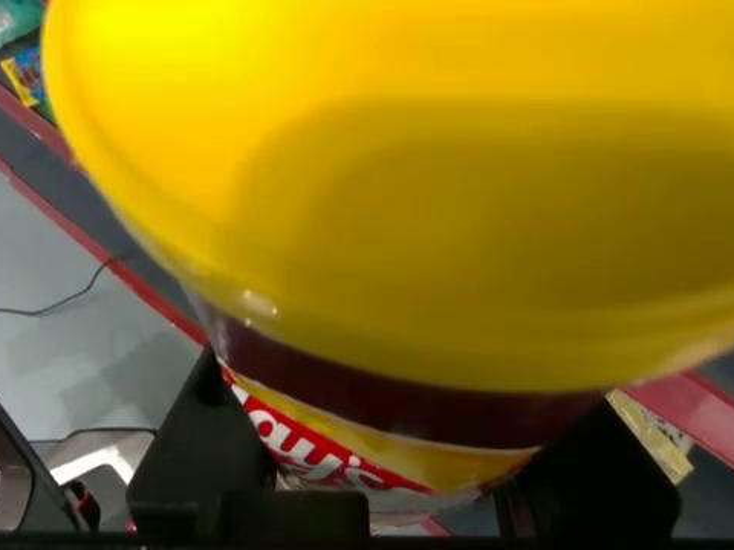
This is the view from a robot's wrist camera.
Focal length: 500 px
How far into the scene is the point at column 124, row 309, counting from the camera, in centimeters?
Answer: Approximately 121.5 centimeters.
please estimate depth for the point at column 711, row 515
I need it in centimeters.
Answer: Approximately 68.8 centimeters.
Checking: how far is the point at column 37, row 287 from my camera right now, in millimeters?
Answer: Approximately 1214 millimeters.
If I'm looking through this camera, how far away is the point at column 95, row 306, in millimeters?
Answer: Approximately 1213 millimeters.
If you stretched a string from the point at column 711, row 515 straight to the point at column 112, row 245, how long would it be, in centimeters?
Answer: Approximately 125.2 centimeters.
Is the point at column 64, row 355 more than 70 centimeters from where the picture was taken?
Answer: Yep.
